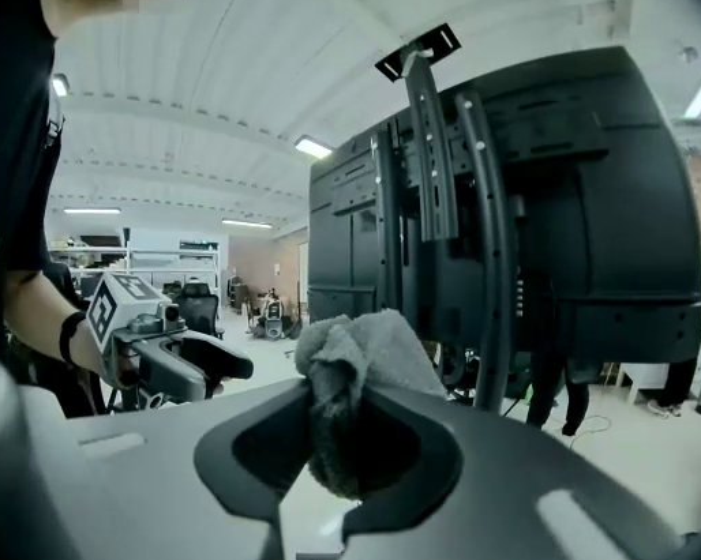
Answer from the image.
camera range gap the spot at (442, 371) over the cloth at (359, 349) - 1.26 m
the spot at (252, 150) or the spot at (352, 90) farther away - the spot at (252, 150)
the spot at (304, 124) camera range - 1.98 m
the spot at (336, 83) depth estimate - 1.43 m
